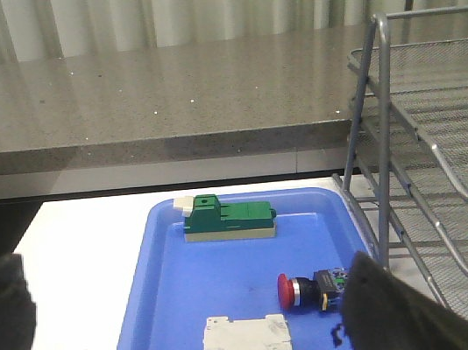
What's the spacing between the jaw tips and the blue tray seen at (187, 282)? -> Around 0.389 metres, I'd say.
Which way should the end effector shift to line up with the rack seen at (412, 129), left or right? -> Right, no doubt.
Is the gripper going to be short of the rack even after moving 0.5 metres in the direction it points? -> Nope.
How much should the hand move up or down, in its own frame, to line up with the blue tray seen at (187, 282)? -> Shift 0.200 metres down.
